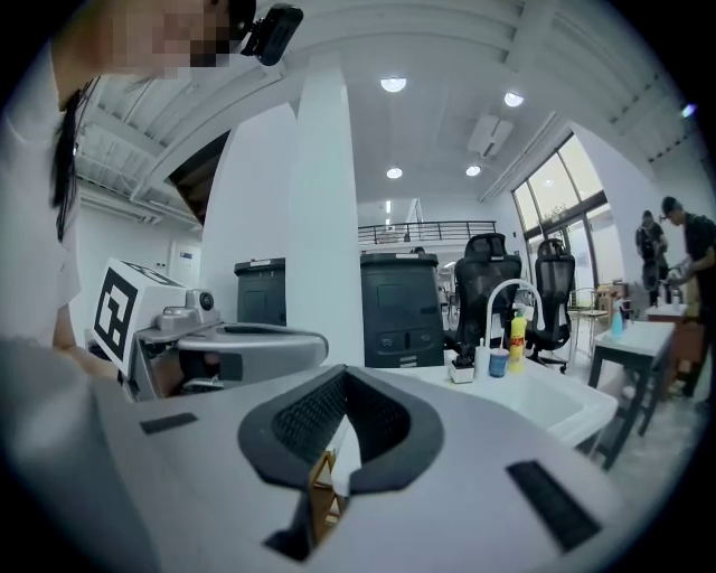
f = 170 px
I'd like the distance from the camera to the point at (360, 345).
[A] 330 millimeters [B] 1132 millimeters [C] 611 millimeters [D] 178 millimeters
C
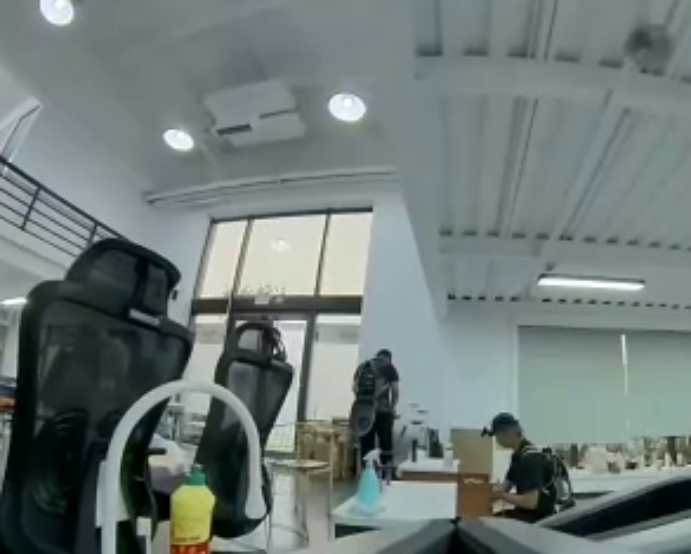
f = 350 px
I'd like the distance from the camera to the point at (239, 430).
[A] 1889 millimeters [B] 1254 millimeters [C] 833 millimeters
B
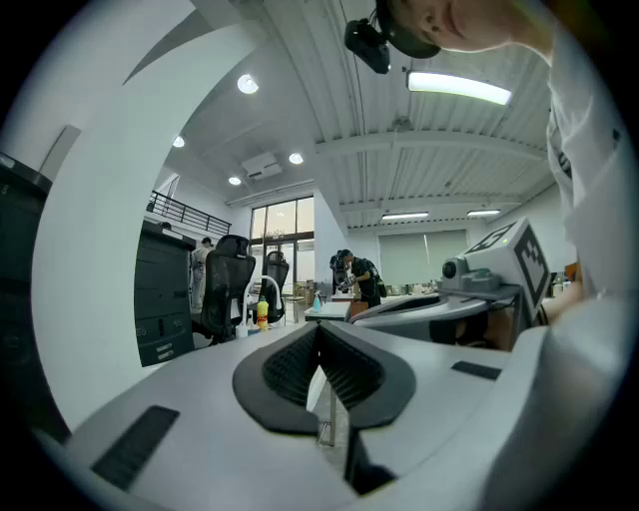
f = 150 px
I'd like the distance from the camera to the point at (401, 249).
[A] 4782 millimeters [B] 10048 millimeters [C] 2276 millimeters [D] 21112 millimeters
A
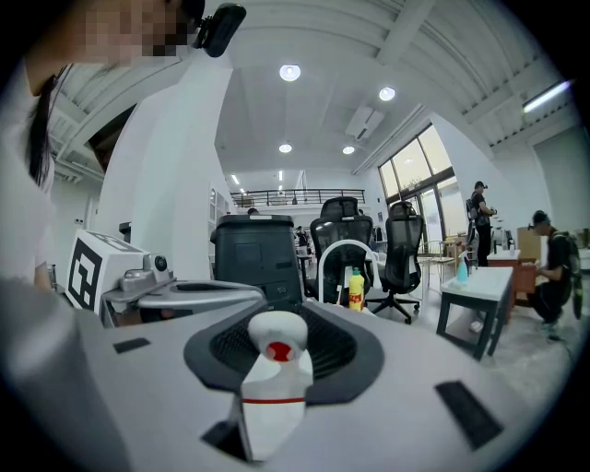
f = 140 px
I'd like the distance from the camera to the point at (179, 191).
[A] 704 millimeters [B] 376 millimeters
B
